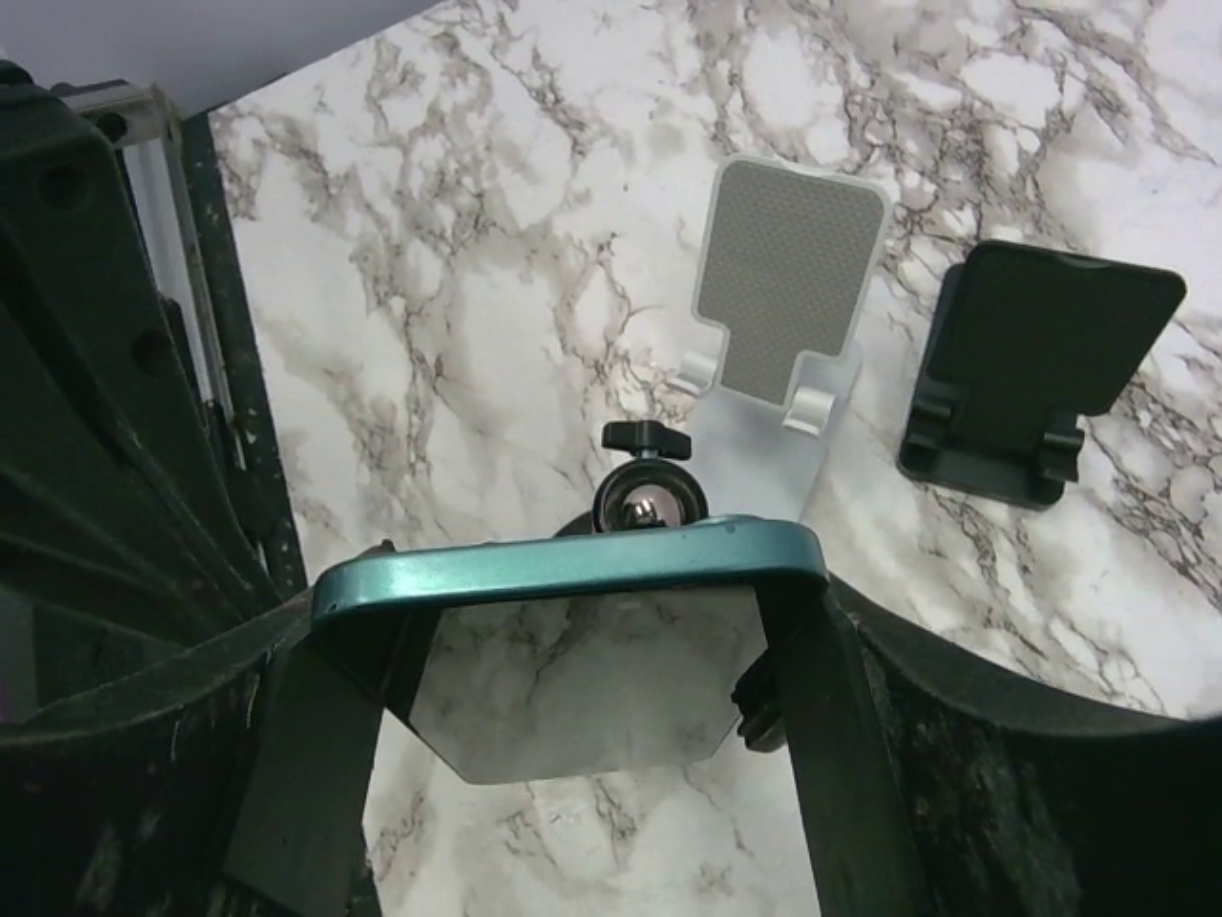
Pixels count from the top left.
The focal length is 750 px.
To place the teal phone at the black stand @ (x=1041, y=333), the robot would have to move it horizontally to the right in the image.
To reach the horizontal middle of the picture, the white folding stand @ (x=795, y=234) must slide left.
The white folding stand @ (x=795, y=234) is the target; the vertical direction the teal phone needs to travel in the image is up.
